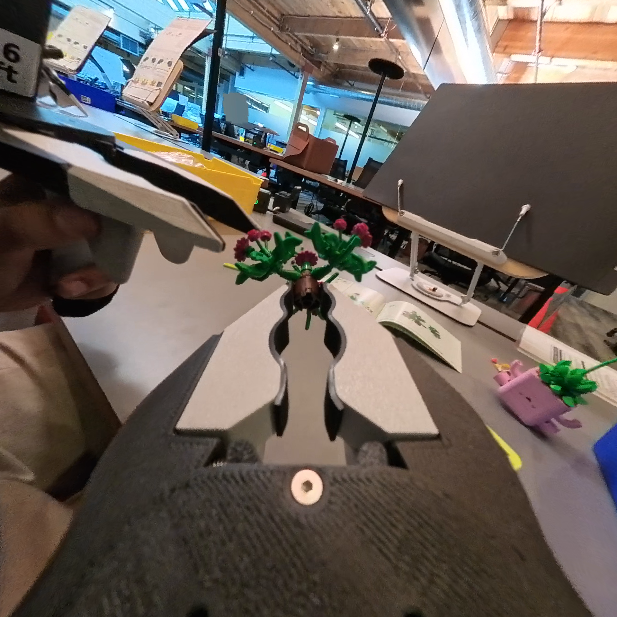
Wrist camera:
The camera's distance to point (608, 463) comes out to 26 centimeters.
The straight-line distance between point (17, 265) and point (257, 161) is 276 centimeters.
Point (257, 161) is at a depth of 250 centimeters.
The segment joining point (596, 110) and point (442, 124) has a length of 23 centimeters.
Looking through the camera, point (596, 110) is about 39 centimeters away.
